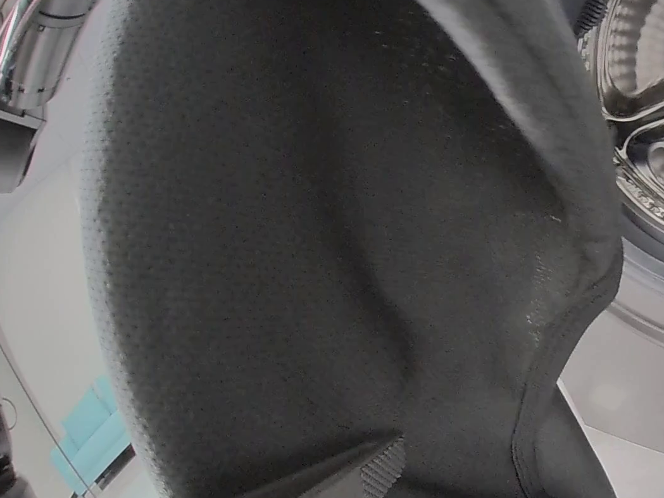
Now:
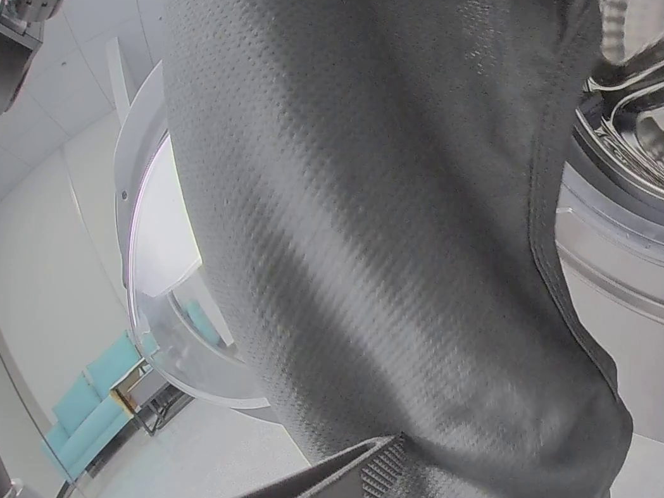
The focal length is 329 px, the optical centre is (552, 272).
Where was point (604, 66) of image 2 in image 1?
[616, 97]
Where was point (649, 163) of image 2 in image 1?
[661, 190]
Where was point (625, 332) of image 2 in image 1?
[647, 361]
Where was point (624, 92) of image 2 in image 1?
[637, 124]
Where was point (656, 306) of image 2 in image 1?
out of view
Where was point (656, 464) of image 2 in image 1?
out of view
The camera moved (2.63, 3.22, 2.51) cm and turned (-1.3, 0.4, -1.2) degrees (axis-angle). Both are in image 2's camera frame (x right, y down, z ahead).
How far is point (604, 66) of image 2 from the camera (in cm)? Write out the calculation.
Match in image 1: (616, 97)
Lens distortion: too large to triangulate
Estimated depth ≈ 48.3 cm
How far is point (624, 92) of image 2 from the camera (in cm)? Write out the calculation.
Match in image 1: (637, 124)
Lens distortion: too large to triangulate
Estimated depth ≈ 48.7 cm
